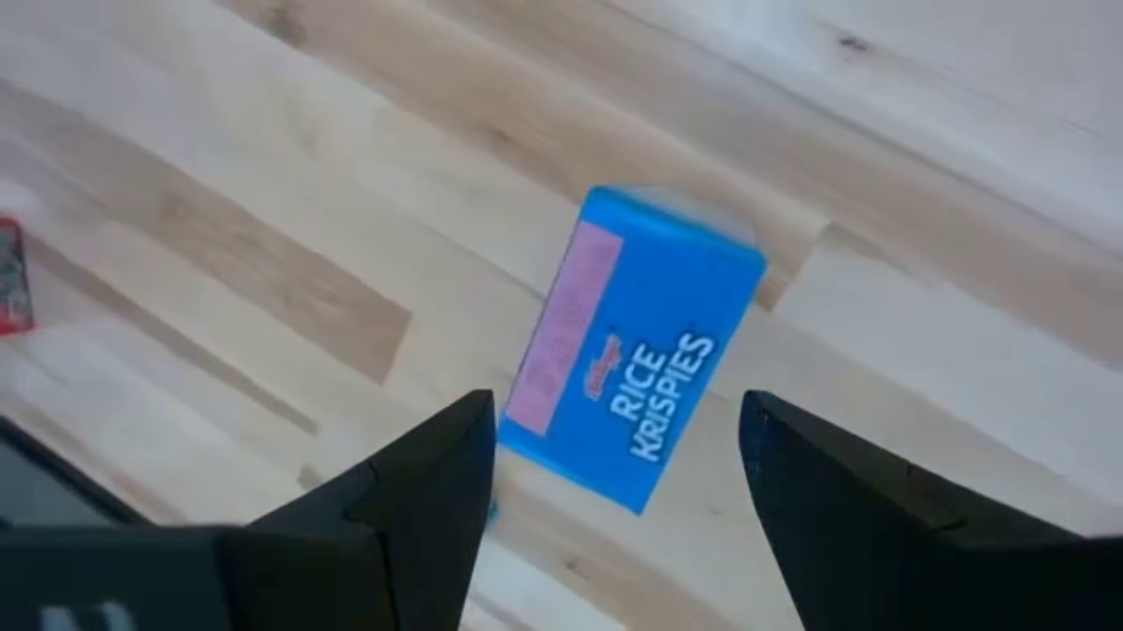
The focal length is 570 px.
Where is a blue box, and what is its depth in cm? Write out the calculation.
Position in the image: (657, 281)
Edge pixels: (549, 296), (709, 376)
Span in the image = √((709 − 549)² + (376 − 296)²) = 179 px
Physical span ≈ 4.1 cm
Depth = focal length × physical span ÷ span in the image = 570 × 4.1 ÷ 179 = 13.1 cm
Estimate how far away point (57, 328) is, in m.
0.36
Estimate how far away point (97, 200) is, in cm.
32.6
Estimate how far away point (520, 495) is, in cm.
29.0
